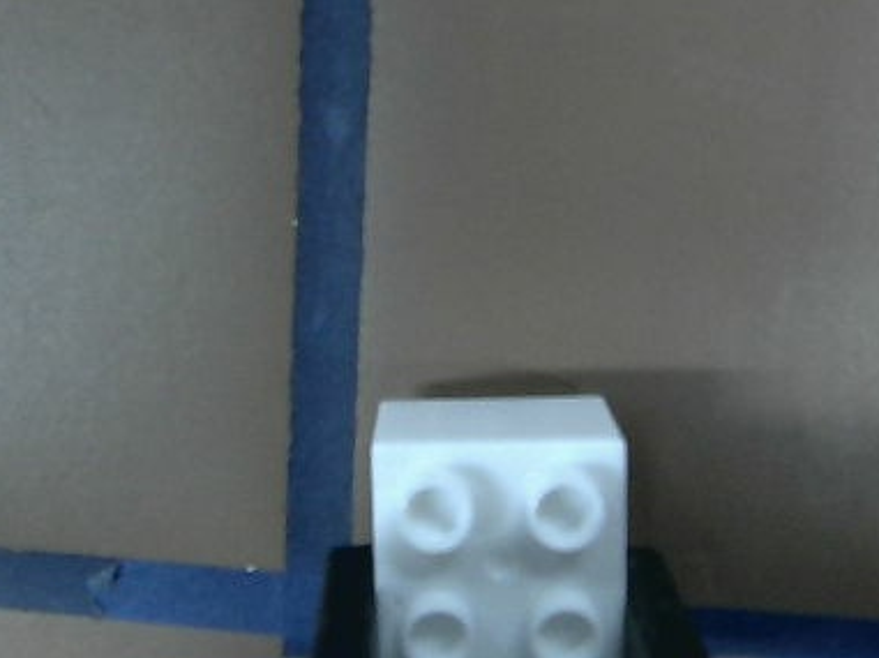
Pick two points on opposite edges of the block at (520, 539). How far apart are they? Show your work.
True size ≈ 3.3 cm
Edges: (374, 539), (626, 539)
Apparent size = 626 - 374 = 252 px
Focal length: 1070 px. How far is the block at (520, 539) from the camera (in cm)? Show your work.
Depth = focal length × true size / apparent size = 1070 × 3.3 / 252 = 14.0 cm
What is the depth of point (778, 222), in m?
0.16
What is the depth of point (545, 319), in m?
0.16
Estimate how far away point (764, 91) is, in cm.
15.4
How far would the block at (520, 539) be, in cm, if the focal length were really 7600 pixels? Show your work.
Depth = focal length × true size / apparent size = 7600 × 3.3 / 252 = 99.5 cm
